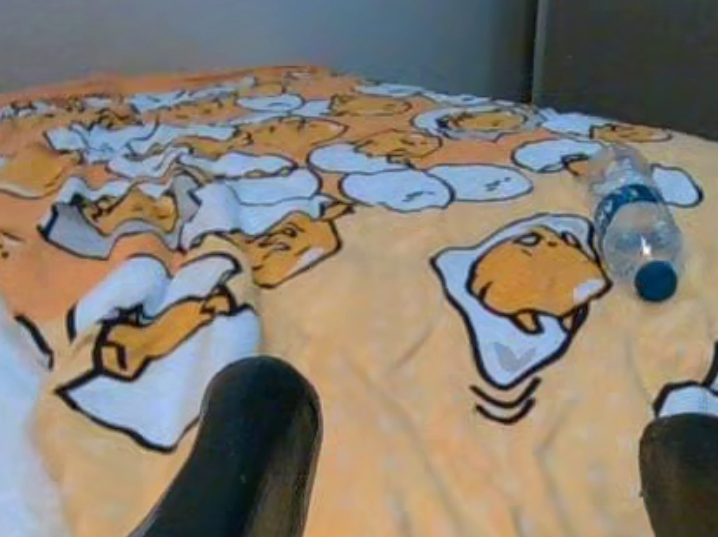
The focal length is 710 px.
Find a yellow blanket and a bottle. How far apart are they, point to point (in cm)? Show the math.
Yellow blanket: at (379, 233), depth: about 63.3 cm
Bottle: at (635, 240), depth: about 55.5 cm
Offset across the image: about 20.7 cm
Depth offset = 63.3 - 55.5 = 7.8 cm
Total distance = sqrt(offset across the image^2 + depth offset^2) = sqrt(20.7^2 + 7.8^2) = 22.1 cm
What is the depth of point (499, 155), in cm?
83.8
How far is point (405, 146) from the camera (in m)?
0.884
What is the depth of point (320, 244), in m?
0.605
